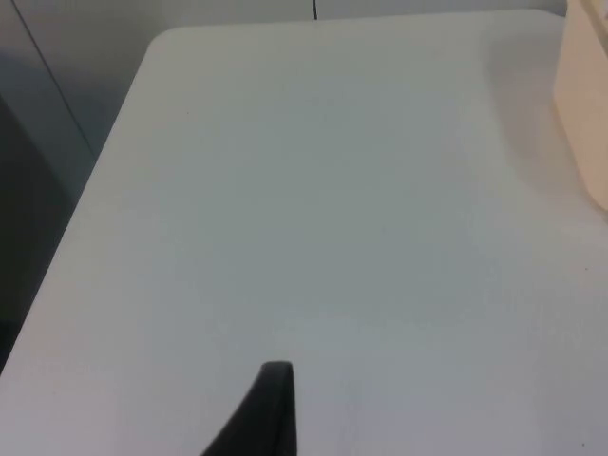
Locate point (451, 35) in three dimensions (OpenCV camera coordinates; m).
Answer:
(0.171, -0.241, 0.697)

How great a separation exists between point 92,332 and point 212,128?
0.26m

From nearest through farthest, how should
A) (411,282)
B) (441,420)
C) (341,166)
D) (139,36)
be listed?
(441,420), (411,282), (341,166), (139,36)

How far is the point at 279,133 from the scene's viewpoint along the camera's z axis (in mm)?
605

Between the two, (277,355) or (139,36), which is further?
(139,36)

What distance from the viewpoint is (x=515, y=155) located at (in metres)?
0.55

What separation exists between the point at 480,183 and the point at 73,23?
22.95 inches

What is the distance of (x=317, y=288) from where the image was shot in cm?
46.8

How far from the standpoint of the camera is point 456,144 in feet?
1.86

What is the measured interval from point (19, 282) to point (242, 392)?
798mm

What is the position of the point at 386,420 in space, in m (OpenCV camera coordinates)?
(0.052, 0.121, 0.391)

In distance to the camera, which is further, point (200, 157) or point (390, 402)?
point (200, 157)

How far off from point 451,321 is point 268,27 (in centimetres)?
48.7

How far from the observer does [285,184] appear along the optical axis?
1.812ft

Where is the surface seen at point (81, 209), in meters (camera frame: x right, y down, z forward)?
(-0.214, -0.027, 0.554)

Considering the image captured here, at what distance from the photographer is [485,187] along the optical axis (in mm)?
525

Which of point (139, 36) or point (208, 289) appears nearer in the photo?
point (208, 289)

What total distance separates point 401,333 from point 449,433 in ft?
0.26

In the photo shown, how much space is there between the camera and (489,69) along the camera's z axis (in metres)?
0.65

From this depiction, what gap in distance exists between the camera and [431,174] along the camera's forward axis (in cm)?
54.4

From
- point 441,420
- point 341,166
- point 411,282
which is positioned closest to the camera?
point 441,420

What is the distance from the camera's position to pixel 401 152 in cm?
56.8

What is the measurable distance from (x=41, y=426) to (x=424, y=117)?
0.44 meters
